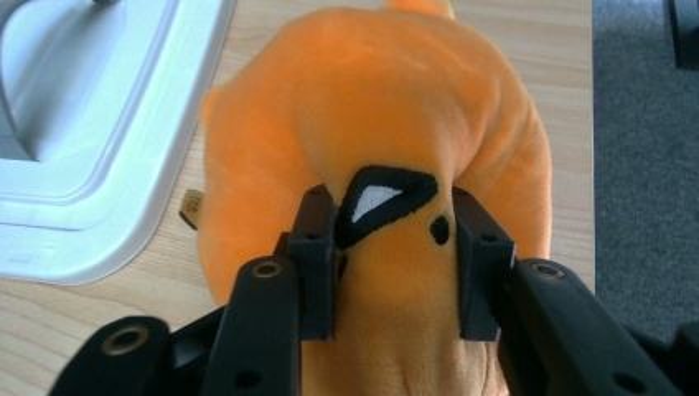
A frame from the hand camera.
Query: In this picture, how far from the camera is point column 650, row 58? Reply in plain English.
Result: It's about 91.9 centimeters away.
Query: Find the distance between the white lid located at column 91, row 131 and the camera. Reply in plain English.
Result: Close to 20.0 centimeters.
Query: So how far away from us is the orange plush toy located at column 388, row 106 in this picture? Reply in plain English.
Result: I'd say 8.8 centimeters.
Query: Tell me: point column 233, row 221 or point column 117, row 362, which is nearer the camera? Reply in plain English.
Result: Point column 117, row 362 is in front.
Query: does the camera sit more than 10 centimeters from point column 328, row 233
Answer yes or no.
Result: no
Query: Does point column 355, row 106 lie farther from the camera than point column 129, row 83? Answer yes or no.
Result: no
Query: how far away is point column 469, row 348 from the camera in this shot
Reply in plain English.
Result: 8.1 centimeters, roughly.
